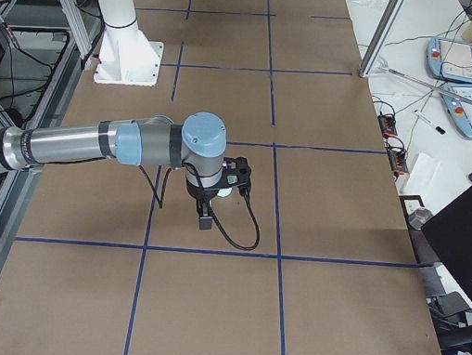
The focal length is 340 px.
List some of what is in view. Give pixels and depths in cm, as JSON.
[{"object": "black monitor", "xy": [471, 234], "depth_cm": 82.2}]
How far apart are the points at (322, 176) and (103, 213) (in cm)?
73.4
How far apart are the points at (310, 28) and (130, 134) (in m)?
1.342
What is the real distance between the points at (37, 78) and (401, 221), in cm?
241.8
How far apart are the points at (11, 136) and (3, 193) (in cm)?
146.6
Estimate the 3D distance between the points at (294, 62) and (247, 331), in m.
1.085
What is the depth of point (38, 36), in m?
2.767
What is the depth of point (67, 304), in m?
0.932
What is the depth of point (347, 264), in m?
0.996
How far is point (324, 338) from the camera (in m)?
0.886
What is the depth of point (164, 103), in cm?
135.4
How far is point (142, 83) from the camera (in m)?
1.409
